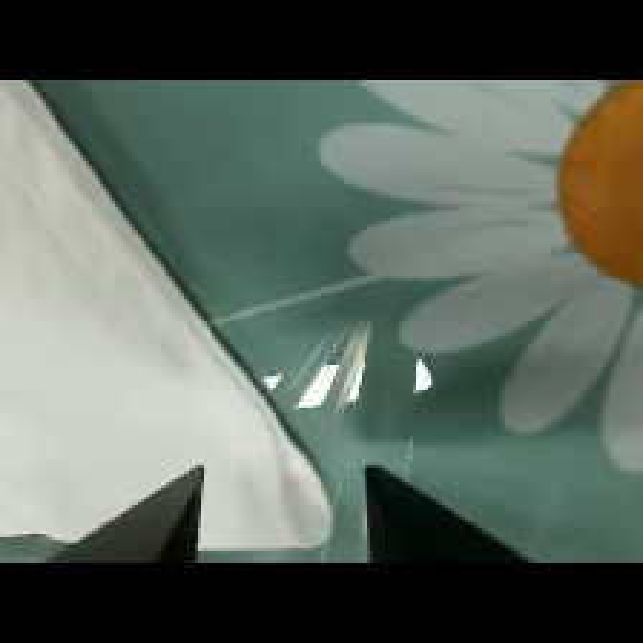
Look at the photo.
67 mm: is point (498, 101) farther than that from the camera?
Yes.
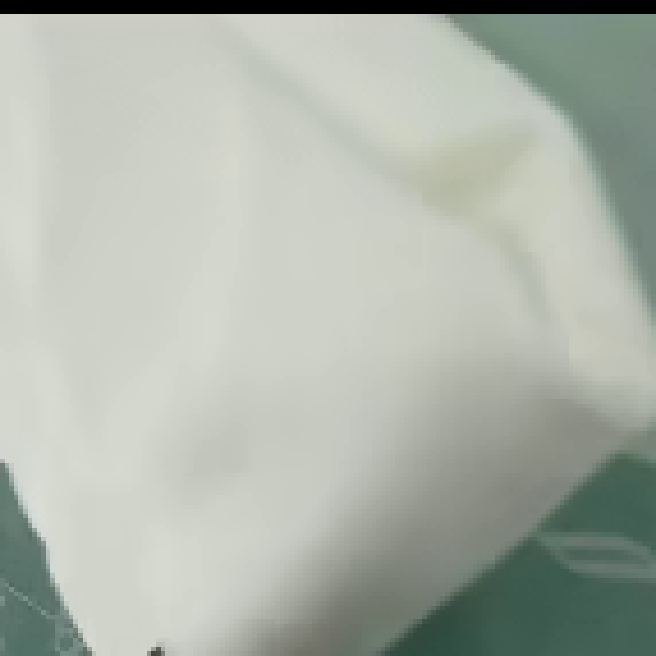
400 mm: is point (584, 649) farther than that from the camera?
No.
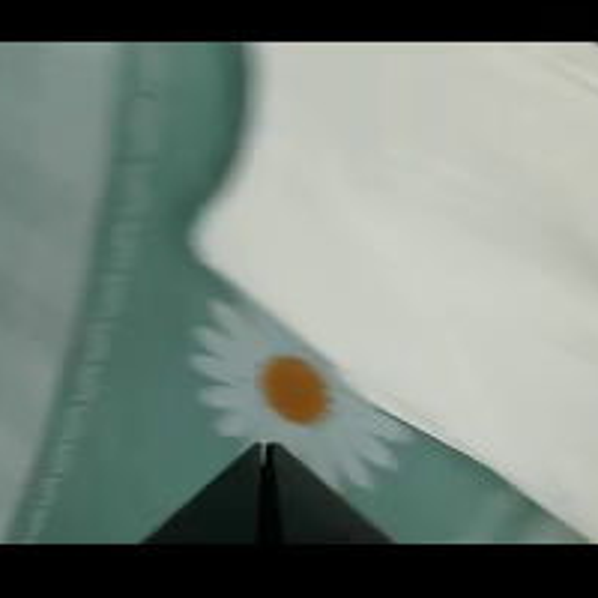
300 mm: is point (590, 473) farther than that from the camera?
Yes.
